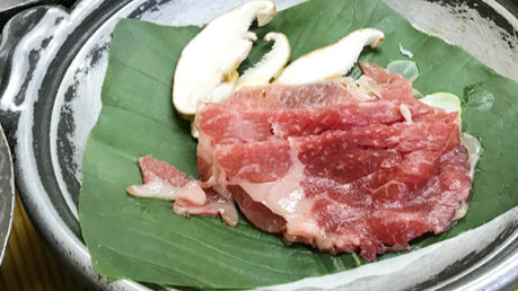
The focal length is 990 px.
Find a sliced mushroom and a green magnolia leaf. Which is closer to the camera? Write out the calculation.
Sliced mushroom: pixel (217, 56), depth: about 39.5 cm
Green magnolia leaf: pixel (246, 248), depth: about 34.4 cm
Depths: 34.4 < 39.5
Closer to the camera: green magnolia leaf
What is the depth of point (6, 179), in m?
0.32
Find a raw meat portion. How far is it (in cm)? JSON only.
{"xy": [337, 162], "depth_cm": 36.1}
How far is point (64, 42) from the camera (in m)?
0.38
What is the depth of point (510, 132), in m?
0.36
